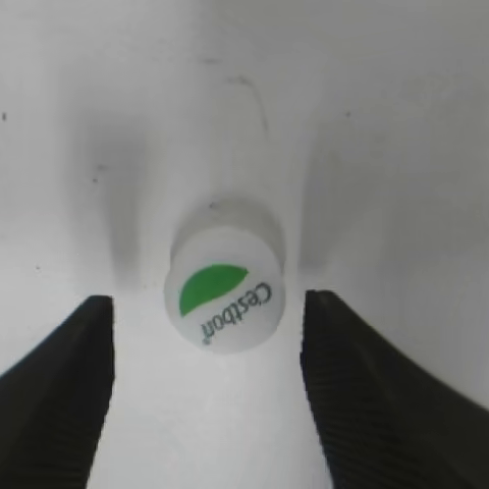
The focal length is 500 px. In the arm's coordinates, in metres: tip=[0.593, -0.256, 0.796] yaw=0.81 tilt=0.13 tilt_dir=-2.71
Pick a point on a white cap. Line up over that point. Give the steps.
White cap: at (224, 289)
Spot straight below the gripper: (210, 326)
Gap right in the image ≈ 0.004 m
Gap up in the image ≈ 0.011 m
Image right, in the arm's axes = (cos(yaw), sin(yaw)) = (cos(0.81), sin(0.81)) = (0.689, 0.724)
Image up, in the arm's axes = (-sin(yaw), cos(yaw)) = (-0.724, 0.689)
Move = gap right * image right + gap up * image up = 0.004 * (0.689, 0.724) + 0.011 * (-0.724, 0.689) = (-0.005, 0.010) m
New position = tip + move = (0.593, -0.256) + (-0.005, 0.010) = (0.588, -0.246) m
Length of the move = sqrt((-0.005)^2 + 0.010^2) = 0.011 m
Already lined up (within 0.02 m)? 0.011 < 0.02, so yes
